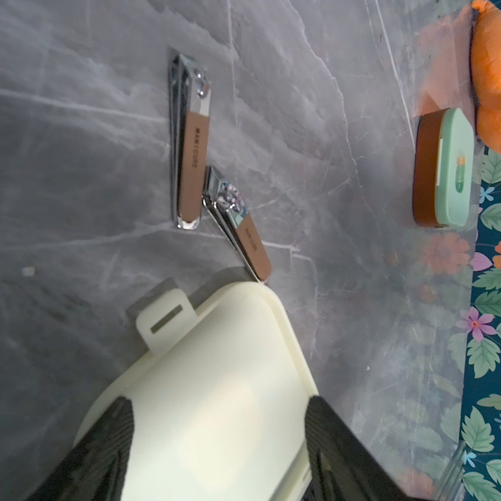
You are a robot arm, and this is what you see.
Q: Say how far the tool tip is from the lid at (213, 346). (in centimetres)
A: around 3.0cm
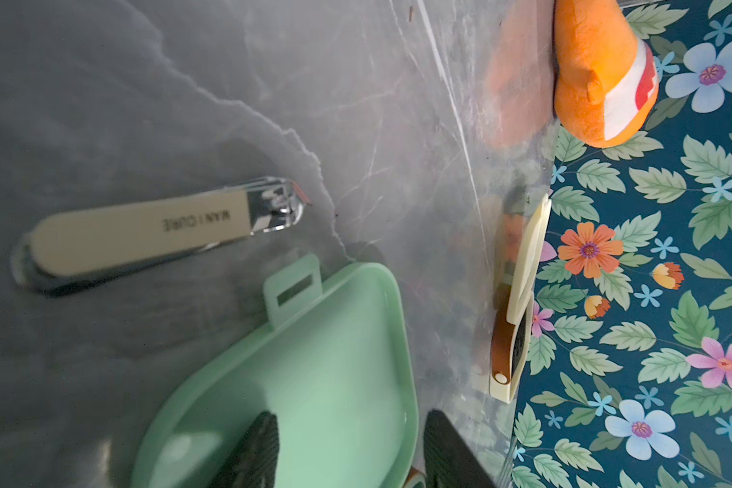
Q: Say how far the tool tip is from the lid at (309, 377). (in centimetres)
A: around 2.6cm
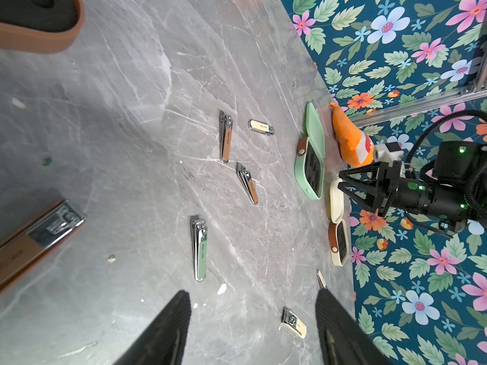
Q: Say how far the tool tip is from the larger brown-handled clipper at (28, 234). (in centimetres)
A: around 12.3cm
